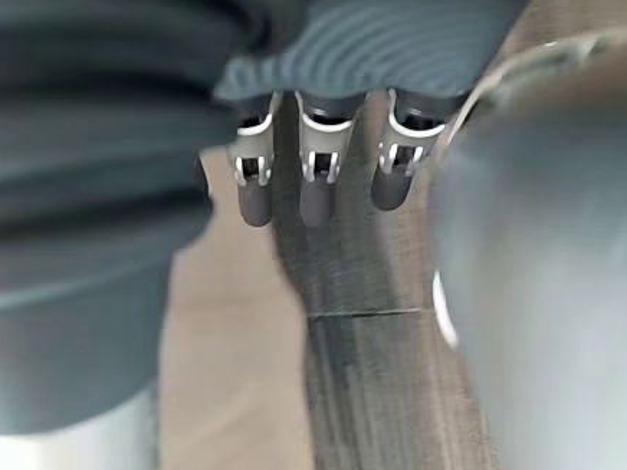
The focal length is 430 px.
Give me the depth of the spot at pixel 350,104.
131 mm
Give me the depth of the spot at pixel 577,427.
103 mm
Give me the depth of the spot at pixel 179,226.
64 mm
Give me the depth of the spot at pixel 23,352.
54 mm
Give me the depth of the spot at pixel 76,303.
56 mm
